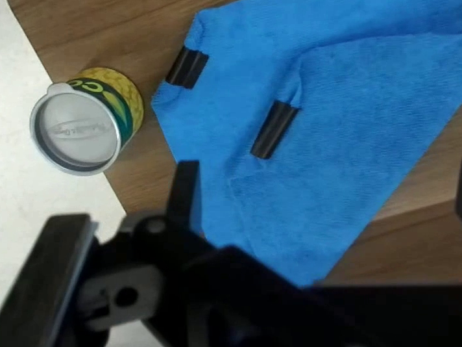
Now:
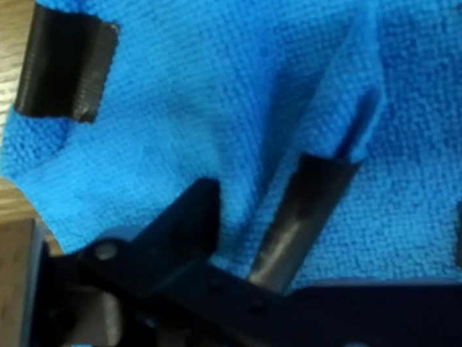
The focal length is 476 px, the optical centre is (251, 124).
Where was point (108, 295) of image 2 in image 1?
on the gripper
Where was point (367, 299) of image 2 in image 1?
on the gripper
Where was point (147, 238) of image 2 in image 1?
on the gripper
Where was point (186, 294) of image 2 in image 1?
on the gripper
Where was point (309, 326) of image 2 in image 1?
on the gripper
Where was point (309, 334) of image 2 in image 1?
on the gripper
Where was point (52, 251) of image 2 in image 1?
on the gripper
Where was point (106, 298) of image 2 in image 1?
on the gripper
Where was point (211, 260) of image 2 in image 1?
on the gripper
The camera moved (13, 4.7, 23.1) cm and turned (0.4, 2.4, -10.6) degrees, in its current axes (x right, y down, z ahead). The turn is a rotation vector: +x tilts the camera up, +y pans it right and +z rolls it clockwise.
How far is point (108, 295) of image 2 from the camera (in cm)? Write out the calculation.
In image 1: it moves with the camera, so can't triangulate
Estimated depth ~ 10.2 cm
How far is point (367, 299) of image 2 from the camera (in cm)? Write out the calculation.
In image 1: it moves with the camera, so can't triangulate
Estimated depth ~ 9.5 cm
